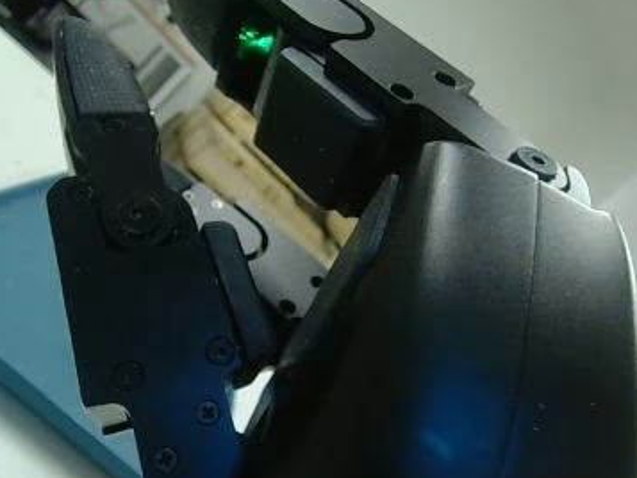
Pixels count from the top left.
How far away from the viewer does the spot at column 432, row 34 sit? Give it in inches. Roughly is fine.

Roughly 150in.

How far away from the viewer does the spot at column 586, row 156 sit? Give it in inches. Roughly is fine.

Roughly 155in.

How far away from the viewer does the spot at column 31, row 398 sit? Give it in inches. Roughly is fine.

Roughly 7in.

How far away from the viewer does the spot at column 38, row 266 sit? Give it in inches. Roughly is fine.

Roughly 10in.

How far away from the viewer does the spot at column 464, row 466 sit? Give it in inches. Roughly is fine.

Roughly 2in.

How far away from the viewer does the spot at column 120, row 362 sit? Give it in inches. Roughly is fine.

Roughly 3in.

